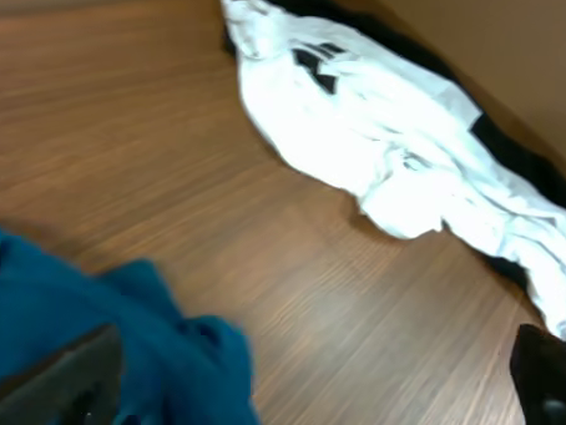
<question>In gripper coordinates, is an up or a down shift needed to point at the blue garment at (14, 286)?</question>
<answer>Down.</answer>
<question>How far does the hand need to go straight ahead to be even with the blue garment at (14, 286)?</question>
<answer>7.3 centimeters.</answer>
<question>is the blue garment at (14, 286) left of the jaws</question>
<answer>Yep.</answer>
